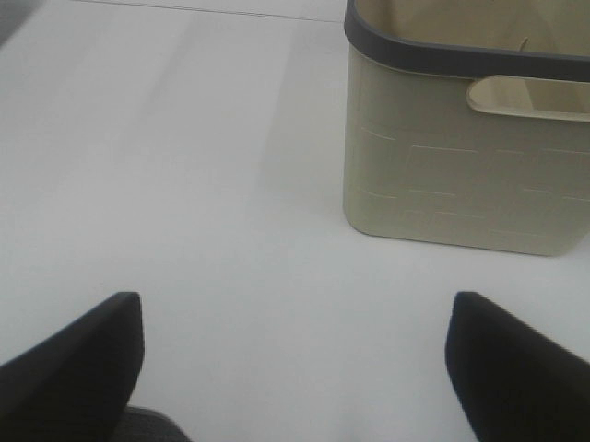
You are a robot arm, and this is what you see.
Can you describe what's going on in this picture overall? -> A beige plastic-looking container with a dark rim sits on a plain pale surface, partly cut off by the edge of the photo. Dark gripper fingers reach in from the bottom corners. The rest of the surface in view is mostly bare.
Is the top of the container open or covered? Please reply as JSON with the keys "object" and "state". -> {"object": "container", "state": "open"}
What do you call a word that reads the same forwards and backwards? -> A palindrome
I want to know how far the beige basket located at (442, 174) is from the camera. [centimeters] -> roughly 34.9 centimetres
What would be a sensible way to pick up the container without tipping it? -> Grip the rim and keep it level.
